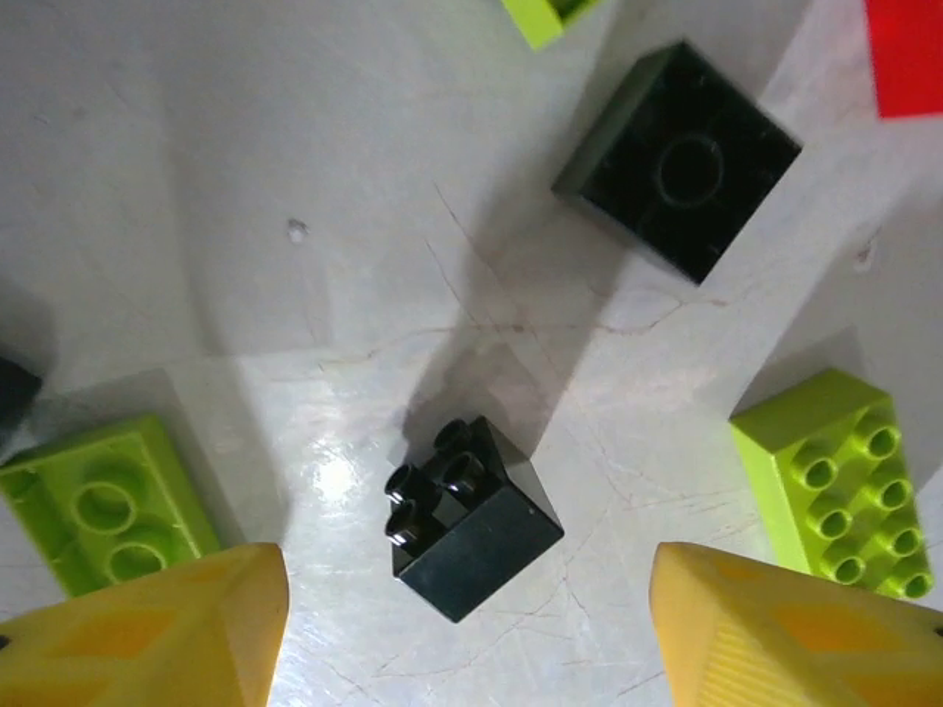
(1) From the viewpoint of someone facing the lens, which side is the lime-green lego near <833, 479> on when compared to the small black lego near <472, 516>, left or right? Return JSON.
Solution: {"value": "left"}
(2) If you cropped inward from the right edge of this photo, which would be cut off first, the lime-green lego near <833, 479> or the small black lego near <472, 516>? Return JSON.
Solution: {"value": "the lime-green lego"}
